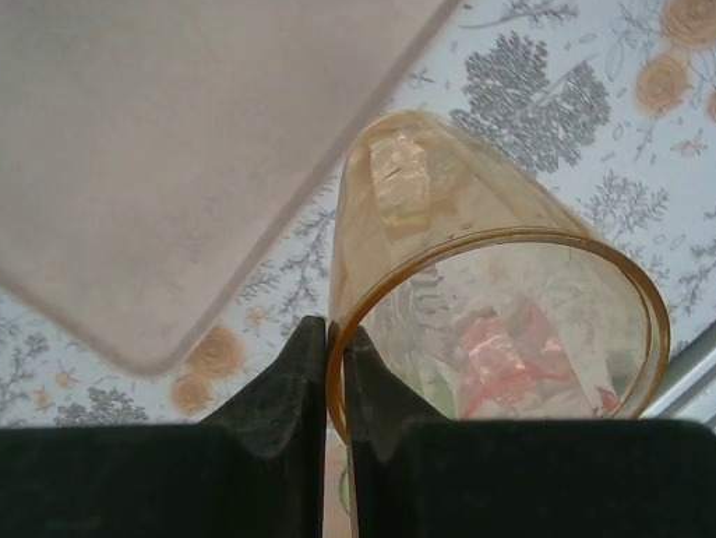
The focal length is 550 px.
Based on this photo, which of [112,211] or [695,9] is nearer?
[695,9]

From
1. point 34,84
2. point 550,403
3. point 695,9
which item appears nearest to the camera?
point 550,403

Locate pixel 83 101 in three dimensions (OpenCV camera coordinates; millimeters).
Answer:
(-172, -105, 331)

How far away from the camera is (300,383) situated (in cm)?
9.6

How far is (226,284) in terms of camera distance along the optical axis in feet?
1.211

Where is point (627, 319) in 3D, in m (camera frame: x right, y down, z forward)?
(0.071, 0.013, 0.148)

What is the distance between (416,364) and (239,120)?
218mm

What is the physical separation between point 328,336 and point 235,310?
0.261 meters

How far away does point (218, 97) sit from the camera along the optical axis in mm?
327

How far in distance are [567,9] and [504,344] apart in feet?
0.743

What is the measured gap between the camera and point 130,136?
1.106 ft

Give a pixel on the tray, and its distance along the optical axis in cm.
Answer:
[126, 136], 33.7 cm

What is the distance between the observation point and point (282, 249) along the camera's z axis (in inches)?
14.29

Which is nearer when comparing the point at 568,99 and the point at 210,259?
the point at 568,99

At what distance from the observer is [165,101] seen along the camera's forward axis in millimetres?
329

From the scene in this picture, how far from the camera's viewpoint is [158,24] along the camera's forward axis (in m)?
0.314

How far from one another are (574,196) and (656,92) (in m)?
0.073

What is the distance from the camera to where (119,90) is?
1.075 feet

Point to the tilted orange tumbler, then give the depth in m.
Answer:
(475, 227), 0.124 m
